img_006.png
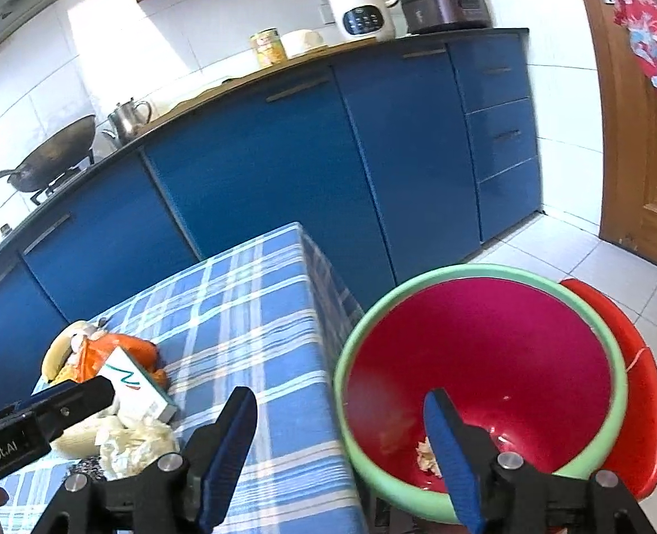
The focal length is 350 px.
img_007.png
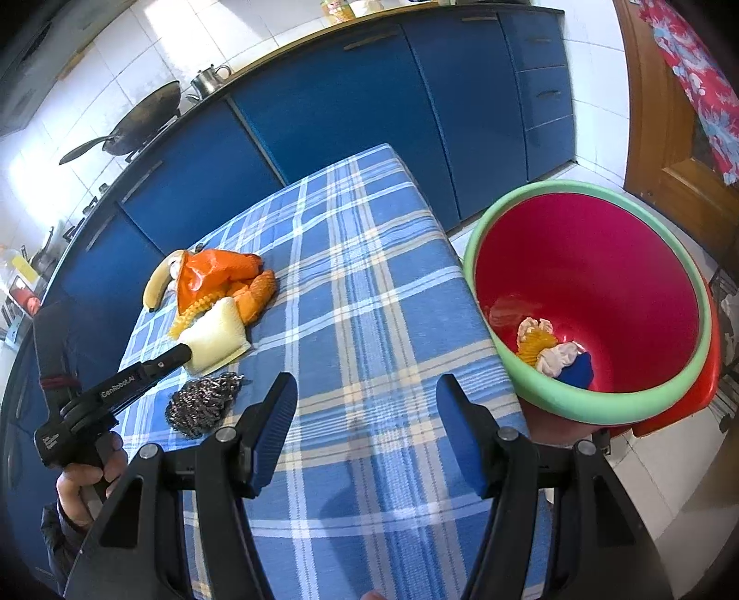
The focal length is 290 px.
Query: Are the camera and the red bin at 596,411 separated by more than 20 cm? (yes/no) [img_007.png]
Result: No
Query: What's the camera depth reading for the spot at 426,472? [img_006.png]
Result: The estimated depth of the spot at 426,472 from the camera is 37 cm.
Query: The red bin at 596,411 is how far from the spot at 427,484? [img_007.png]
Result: From the spot at 427,484 to the red bin at 596,411 it is 11 cm.
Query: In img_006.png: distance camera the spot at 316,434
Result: Along the camera's viewing axis, the spot at 316,434 is 22 cm out.
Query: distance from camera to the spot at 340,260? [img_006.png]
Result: The image puts the spot at 340,260 at a depth of 94 cm.
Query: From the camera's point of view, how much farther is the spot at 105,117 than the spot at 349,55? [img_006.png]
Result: Along the optical axis, the spot at 105,117 is offset behind the spot at 349,55 by 21 cm.
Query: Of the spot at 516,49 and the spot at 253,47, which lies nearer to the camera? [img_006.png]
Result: Of the spot at 516,49 and the spot at 253,47, the one in front from the camera's view is the spot at 253,47.
